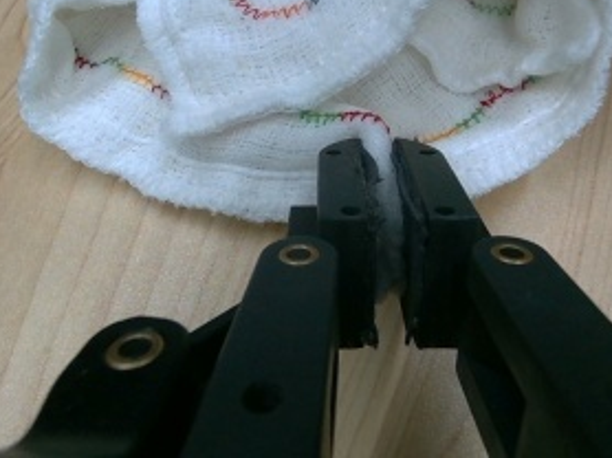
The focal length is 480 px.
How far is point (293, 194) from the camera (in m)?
0.105
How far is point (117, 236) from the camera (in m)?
0.119
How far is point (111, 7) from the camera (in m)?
0.114
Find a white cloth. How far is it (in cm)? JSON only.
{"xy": [238, 45], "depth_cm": 10.7}
